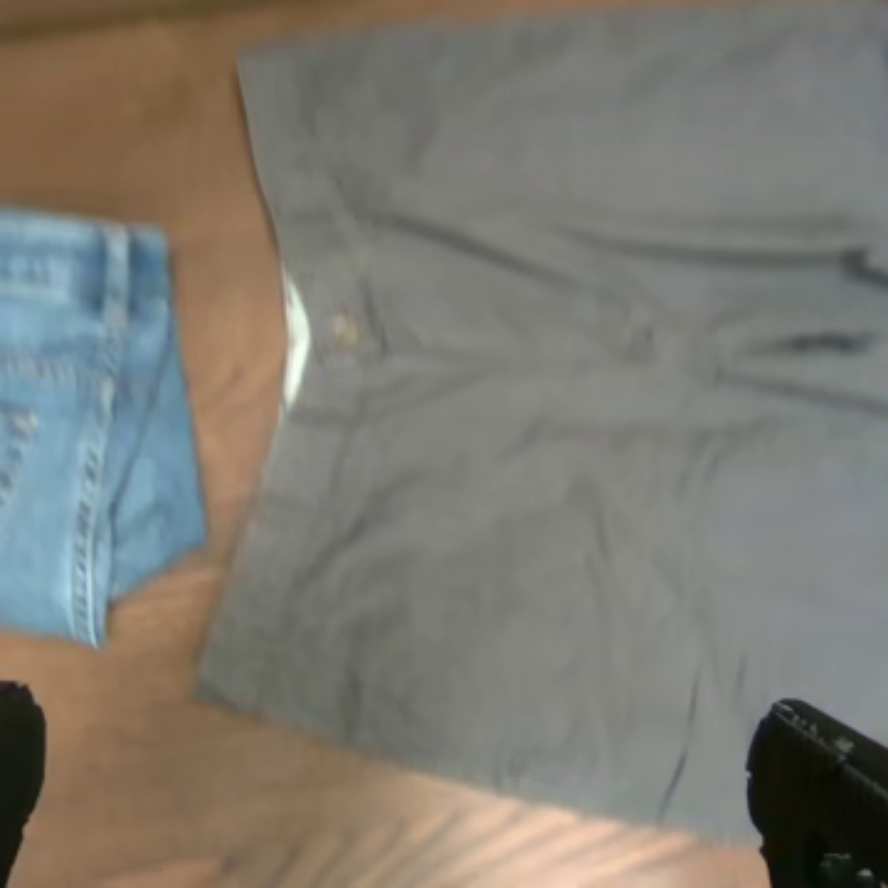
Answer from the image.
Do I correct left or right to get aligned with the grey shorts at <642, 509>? right
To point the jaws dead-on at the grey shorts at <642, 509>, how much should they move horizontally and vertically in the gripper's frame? right by 14.7 cm, down by 18.0 cm
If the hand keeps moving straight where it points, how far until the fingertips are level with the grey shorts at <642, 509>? roughly 35.6 cm
